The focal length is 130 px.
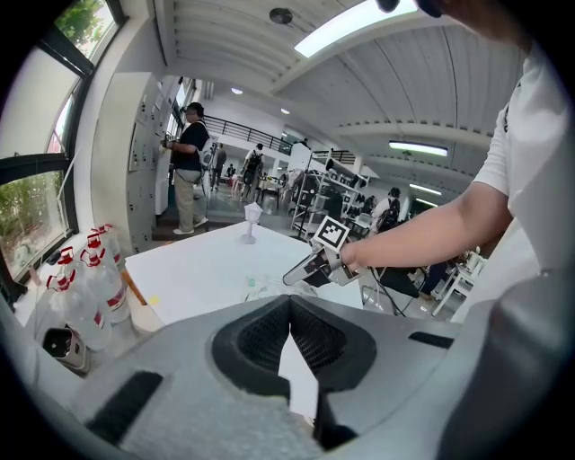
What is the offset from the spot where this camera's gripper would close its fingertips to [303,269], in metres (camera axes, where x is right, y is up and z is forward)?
(0.030, -0.042, 0.192)

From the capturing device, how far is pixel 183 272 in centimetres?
33.8

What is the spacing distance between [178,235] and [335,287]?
2.068m

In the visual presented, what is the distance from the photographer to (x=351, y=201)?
3.703 meters

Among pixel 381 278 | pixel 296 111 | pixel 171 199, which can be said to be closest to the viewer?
pixel 381 278

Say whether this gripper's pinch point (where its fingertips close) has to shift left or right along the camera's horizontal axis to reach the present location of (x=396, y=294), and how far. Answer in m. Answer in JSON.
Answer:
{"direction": "right", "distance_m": 1.745}

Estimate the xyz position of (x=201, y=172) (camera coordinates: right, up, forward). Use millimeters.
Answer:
(-1069, 702, 1483)

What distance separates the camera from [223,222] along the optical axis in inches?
95.72

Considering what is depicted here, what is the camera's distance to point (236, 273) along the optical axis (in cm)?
41.2

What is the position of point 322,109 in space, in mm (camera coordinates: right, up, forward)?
(790, 2650, 2383)

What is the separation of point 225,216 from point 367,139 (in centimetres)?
410.8

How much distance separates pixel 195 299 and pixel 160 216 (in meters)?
2.346

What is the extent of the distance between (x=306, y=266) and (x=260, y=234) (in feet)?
1.610

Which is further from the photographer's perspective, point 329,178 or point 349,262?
point 329,178

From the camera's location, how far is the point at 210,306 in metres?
0.272

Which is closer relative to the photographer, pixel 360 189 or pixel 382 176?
pixel 360 189

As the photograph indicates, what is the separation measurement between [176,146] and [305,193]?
2.733 meters

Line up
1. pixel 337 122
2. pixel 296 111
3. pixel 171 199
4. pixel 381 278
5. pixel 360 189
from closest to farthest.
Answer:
pixel 381 278 < pixel 171 199 < pixel 296 111 < pixel 337 122 < pixel 360 189

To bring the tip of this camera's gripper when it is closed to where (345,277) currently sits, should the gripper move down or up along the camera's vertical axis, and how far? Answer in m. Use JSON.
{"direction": "down", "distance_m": 0.060}

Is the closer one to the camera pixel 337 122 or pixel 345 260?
pixel 345 260

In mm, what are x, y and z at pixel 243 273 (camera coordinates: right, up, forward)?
(-142, -148, 421)

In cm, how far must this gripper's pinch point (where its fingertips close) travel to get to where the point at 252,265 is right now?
39.8

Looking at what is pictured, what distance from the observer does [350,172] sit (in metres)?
3.177

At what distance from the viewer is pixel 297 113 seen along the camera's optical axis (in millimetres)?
2471

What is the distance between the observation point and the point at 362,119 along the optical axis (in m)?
2.277

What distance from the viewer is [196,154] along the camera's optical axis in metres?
1.310

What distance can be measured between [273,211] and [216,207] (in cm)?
149.9
